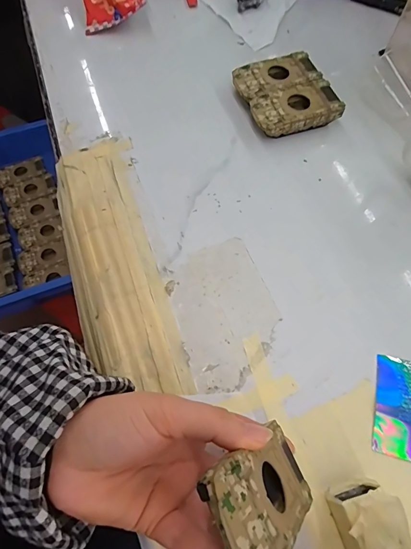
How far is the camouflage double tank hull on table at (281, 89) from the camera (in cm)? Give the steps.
Endpoints: (232, 71), (343, 112)
Actual size: about 13.5 cm
Apparent size = sqrt((343 - 232)^2 + (112 - 71)^2) = 118 px
Focal length: about 350 px
Distance from the camera = focal length * actual size / apparent size = 350 * 13.5 / 118 = 40.0 cm
